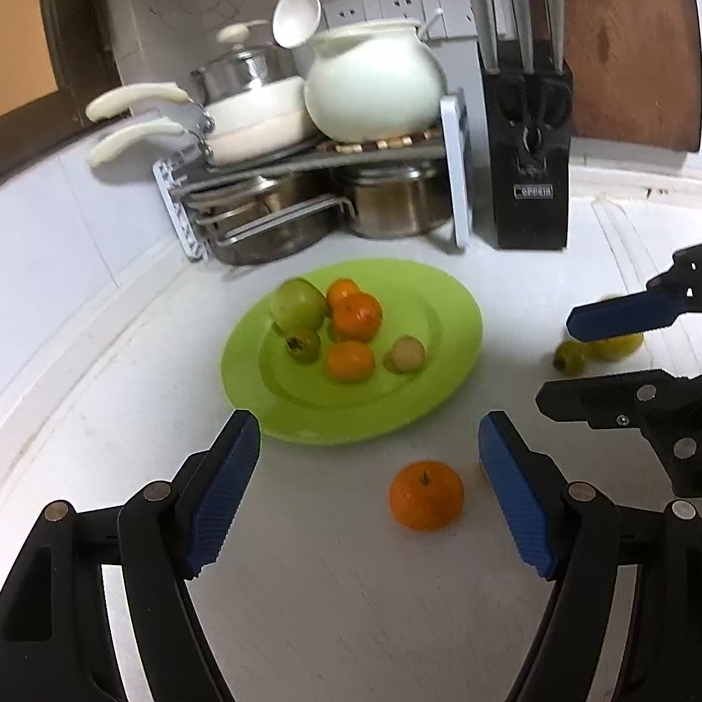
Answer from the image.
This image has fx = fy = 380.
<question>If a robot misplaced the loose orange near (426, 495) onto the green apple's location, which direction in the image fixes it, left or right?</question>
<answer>Right</answer>
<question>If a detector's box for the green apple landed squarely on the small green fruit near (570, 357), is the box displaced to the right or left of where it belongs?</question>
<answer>Right</answer>
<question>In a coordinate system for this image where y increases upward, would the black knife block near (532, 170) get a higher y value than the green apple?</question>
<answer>Yes</answer>
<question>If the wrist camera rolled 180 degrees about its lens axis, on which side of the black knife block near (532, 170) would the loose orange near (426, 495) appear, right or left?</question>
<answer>Right</answer>
